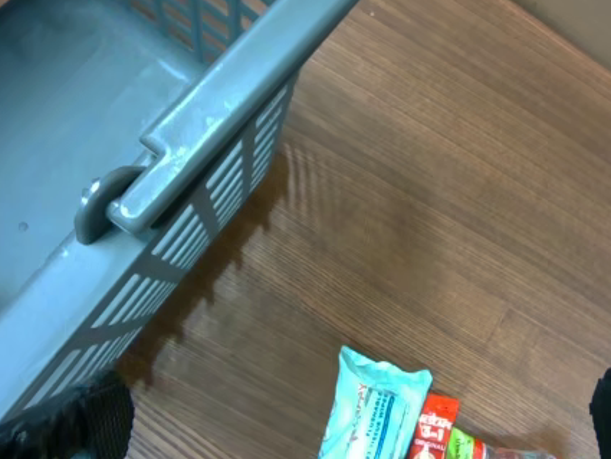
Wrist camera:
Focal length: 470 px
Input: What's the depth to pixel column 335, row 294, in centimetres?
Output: 39.3 cm.
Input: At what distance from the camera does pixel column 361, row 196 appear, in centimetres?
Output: 41.2 cm.
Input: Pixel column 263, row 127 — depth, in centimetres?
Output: 24.9 cm.
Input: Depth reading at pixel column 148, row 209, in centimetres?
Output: 14.1 cm.
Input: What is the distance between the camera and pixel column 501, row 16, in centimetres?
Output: 45.8 cm.
